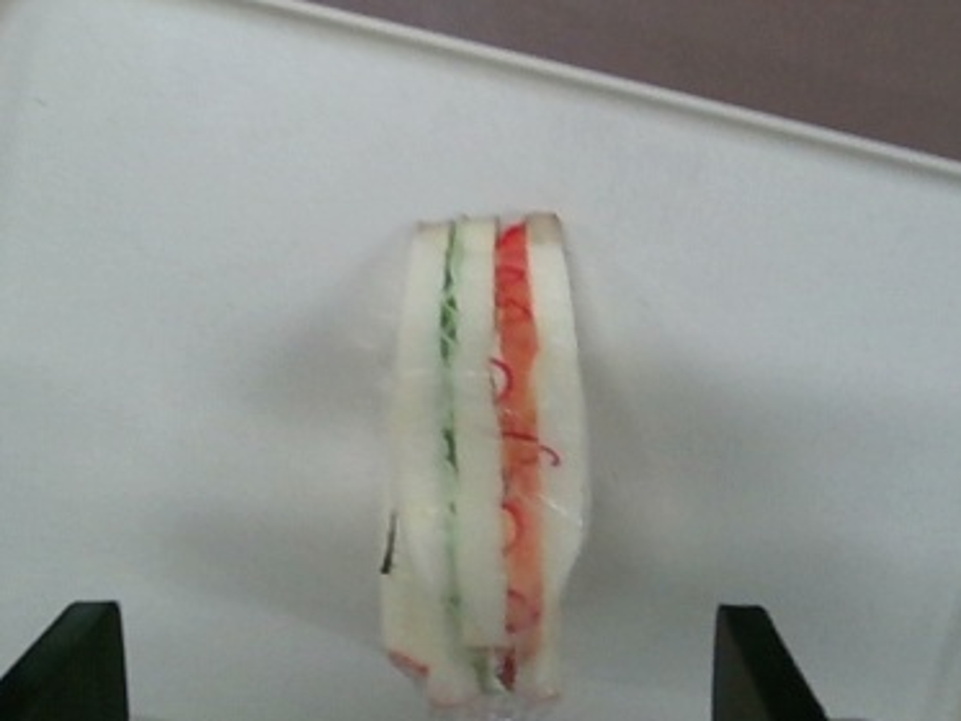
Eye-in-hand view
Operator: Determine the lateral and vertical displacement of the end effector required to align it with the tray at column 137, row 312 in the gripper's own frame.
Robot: 10.4 centimeters left, 2.1 centimeters up.
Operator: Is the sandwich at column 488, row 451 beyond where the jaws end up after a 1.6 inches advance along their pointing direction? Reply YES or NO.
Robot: YES.
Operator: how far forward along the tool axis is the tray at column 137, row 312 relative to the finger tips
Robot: 16.4 centimeters.
